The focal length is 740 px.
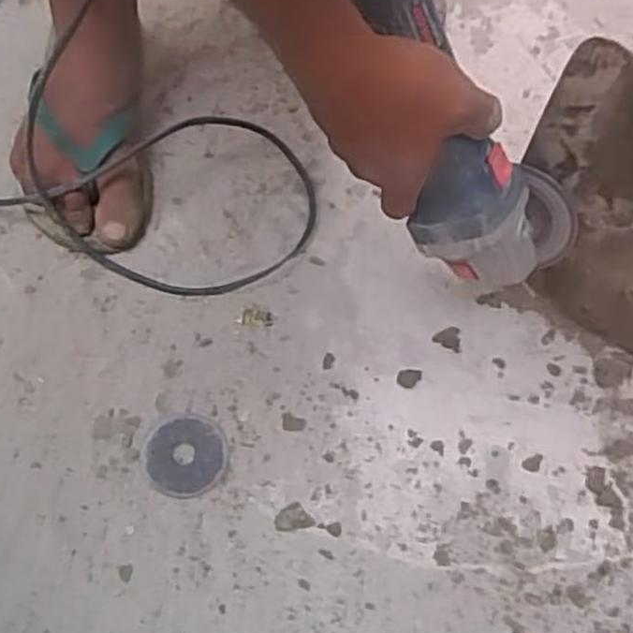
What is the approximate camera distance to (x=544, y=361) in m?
0.59

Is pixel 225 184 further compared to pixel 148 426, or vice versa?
pixel 225 184

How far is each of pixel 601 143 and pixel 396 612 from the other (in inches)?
12.92

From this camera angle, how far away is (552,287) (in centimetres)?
59.2

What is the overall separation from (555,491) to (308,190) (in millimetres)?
311

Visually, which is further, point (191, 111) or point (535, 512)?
point (191, 111)

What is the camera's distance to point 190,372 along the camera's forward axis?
558mm

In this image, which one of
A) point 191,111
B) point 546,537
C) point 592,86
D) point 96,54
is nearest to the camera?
point 592,86

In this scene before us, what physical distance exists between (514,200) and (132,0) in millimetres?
353

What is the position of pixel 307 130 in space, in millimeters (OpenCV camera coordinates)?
(-9, -167, 682)

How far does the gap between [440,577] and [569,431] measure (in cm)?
15.2

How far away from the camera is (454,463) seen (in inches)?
21.47

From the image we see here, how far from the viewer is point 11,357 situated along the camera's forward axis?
55.2cm

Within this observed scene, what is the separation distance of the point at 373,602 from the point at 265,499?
100mm

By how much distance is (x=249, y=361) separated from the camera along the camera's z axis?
22.28 inches

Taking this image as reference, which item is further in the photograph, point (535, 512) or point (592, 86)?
point (535, 512)

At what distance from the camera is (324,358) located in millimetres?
574

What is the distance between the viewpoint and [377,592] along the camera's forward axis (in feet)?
1.61

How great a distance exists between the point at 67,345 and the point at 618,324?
416 mm

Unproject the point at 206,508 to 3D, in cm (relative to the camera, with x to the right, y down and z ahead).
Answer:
(-7.6, 13.4, 50.7)

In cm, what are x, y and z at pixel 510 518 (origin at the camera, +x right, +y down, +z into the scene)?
(13.7, 14.3, 52.9)

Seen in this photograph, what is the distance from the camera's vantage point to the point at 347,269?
61.8 cm

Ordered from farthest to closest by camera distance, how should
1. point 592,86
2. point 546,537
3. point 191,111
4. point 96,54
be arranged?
point 191,111
point 96,54
point 546,537
point 592,86
